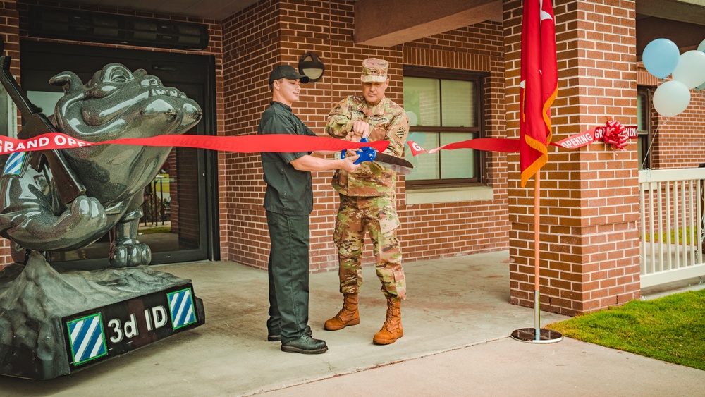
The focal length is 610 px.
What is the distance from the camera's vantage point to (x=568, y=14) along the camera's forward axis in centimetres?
504

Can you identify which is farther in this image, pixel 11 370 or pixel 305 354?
pixel 305 354

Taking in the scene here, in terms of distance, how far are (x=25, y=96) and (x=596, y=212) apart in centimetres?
434

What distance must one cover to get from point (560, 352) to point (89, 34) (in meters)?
6.26

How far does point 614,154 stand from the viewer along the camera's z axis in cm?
525

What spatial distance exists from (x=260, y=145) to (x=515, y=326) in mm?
2460

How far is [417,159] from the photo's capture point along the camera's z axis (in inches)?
345

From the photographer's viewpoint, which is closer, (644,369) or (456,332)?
(644,369)

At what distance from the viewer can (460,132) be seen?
360 inches

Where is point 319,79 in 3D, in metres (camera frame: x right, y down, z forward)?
(-0.40, -1.47, 7.48)

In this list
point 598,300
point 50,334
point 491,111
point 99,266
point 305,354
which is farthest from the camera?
point 491,111

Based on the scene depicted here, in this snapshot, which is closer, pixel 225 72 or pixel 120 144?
pixel 120 144

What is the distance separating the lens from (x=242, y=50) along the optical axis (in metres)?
8.09

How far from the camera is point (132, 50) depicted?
7.73 metres

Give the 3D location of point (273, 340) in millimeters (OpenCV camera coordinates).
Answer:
(-576, 1038, 4453)

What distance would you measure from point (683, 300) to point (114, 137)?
4.97 metres

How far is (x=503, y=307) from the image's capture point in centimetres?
543

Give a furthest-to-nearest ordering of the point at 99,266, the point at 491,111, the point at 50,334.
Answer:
the point at 491,111 → the point at 99,266 → the point at 50,334

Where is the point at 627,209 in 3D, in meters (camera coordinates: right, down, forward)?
(2.45, 0.10, 5.40)

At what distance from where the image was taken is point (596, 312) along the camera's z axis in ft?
16.4

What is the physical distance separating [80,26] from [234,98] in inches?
81.2

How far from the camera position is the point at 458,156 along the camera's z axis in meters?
9.23

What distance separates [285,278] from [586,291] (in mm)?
2570
